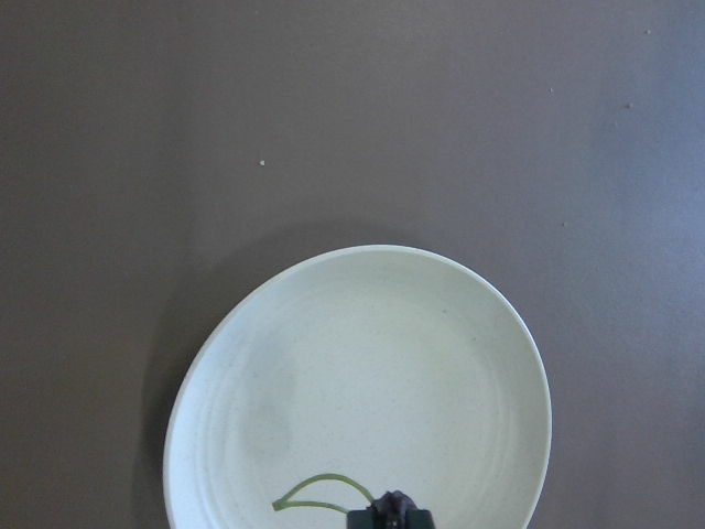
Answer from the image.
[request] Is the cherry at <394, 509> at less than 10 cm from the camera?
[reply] no
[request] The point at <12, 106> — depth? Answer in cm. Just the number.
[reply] 23.4
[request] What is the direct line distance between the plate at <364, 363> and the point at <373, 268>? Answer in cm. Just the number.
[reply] 5.5
